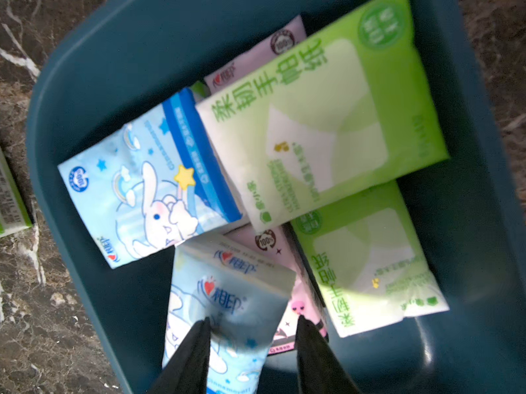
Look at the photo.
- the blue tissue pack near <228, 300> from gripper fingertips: 0.7 inches.
